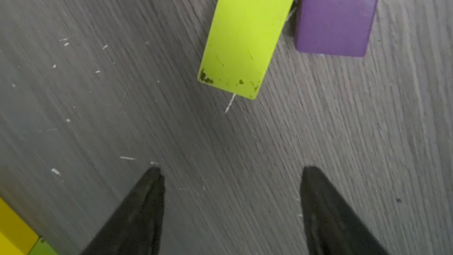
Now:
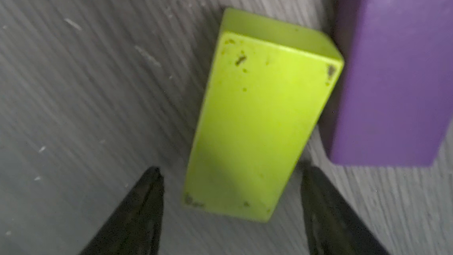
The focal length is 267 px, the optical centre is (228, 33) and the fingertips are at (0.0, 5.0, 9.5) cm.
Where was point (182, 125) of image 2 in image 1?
[201, 32]
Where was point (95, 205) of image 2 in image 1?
[134, 98]
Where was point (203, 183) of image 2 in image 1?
[213, 62]
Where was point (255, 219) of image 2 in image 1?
[247, 96]
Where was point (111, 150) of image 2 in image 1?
[151, 50]
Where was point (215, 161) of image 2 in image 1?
[222, 44]
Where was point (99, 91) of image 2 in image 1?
[150, 2]
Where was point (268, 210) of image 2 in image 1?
[255, 88]
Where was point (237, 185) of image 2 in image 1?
[235, 65]
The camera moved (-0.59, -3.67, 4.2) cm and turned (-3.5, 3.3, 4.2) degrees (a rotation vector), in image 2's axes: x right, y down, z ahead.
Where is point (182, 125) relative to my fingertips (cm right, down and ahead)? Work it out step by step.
In image 1: (201, 32)
Lens distortion: small
Corrected for the turn = (201, 32) rotated by (3.5, -3.3, -4.2) degrees = (185, 18)
Shift in y = 18 - 125 = -107 px
Pixels from centre = 18 - 33 = -15 px
Depth = (focal length * move down - pixels from centre * move ahead) / shift = (267 * (-3.67) - (-15) * 4.2) / (-107) = (-979.89 - (-63)) / (-107) = -916.89 / (-107) = 8.6 cm
Right of the camera: about -1.5 cm
Down from the camera: about 2.8 cm
From the fingertips = (right, down, depth) - fingertips = (-1.5, 2.8, 8.6) - (0.0, 5.0, 9.5) = (-1.5, -2.2, -0.9) cm
Would closing now pinch that exact spot? no
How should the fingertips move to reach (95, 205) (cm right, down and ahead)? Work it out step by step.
In image 1: (134, 98)
Lens distortion: small
Corrected for the turn = (134, 98) rotated by (3.5, -3.3, -4.2) degrees = (122, 89)
Shift in y = 89 - 205 = -116 px
Pixels from centre = 89 - 33 = 56 px
Depth = (focal length * move down - pixels from centre * move ahead) / shift = (267 * (-3.67) - 56 * 4.2) / (-116) = (-979.89 - 235.2) / (-116) = -1215.09 / (-116) = 10.5 cm
Right of the camera: about -5.3 cm
Down from the camera: about 6.4 cm
From the fingertips = (right, down, depth) - fingertips = (-5.3, 6.4, 10.5) - (0.0, 5.0, 9.5) = (-5.3, 1.4, 1.0) cm
Would closing now pinch that exact spot? no
